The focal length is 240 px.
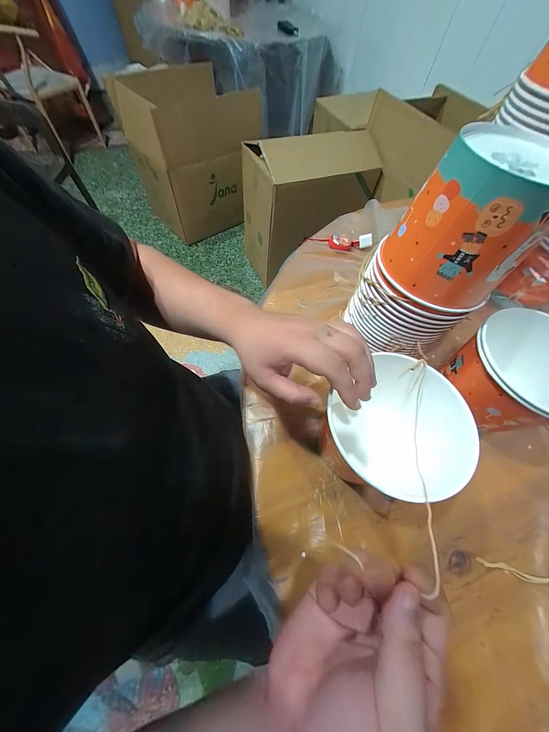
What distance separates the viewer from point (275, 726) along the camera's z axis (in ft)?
0.488

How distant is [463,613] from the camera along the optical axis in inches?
11.44

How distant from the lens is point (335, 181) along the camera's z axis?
107.5 centimetres

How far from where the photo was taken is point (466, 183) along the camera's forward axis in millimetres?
224

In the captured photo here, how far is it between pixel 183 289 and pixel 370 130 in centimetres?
140.0

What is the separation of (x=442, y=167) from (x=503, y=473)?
1.422 ft

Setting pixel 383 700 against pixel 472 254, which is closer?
pixel 383 700

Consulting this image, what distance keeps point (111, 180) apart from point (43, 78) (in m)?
0.567

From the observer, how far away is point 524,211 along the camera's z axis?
0.214 meters

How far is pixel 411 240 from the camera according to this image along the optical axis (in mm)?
288

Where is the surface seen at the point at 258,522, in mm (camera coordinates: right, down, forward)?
(-21, 207, 318)

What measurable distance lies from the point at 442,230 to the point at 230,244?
1756 mm

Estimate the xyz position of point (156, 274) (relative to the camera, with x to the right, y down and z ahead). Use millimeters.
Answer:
(-165, -127, 333)

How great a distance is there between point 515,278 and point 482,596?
1.809 feet

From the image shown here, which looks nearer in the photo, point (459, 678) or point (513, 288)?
point (459, 678)

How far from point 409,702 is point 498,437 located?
1.347ft

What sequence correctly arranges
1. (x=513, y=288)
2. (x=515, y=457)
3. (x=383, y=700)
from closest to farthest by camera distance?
(x=383, y=700)
(x=515, y=457)
(x=513, y=288)

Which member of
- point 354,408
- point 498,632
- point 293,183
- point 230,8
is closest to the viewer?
point 354,408

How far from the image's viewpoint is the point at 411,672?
0.132 metres

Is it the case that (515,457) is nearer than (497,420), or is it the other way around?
(497,420)

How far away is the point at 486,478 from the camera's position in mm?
368

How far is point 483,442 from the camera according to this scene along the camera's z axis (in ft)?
1.300

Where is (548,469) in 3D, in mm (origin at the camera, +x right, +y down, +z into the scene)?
(426, 161, 371)
